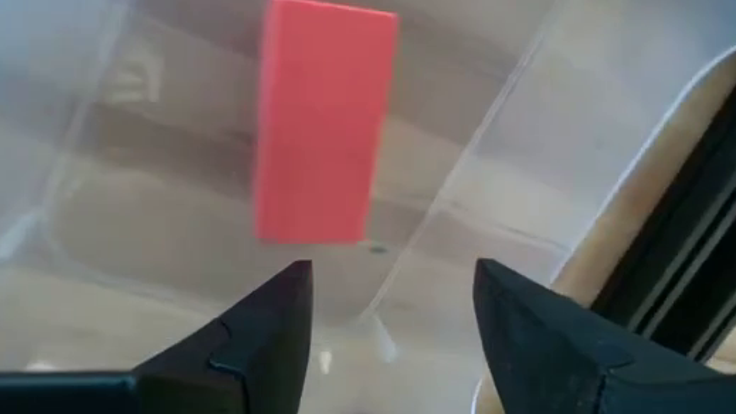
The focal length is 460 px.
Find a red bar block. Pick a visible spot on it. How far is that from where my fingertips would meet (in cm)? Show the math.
Where the fingertips would meet: at (399, 278), depth ≈ 10.9 cm
Red bar block: at (321, 118), depth ≈ 11.3 cm
Forward = object depth - fingertip depth = 11.3 - 10.9 = 0.4 cm
Right of the fingertips ≈ -1.9 cm
Down from the fingertips ≈ -3.8 cm
Straight-line distance = √(forward² + right² + down²) = √(0.4² + (-1.9)² + (-3.8)²) = 4.3 cm
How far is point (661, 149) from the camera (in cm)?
19.6
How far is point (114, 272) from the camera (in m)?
0.154
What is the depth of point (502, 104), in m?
0.167
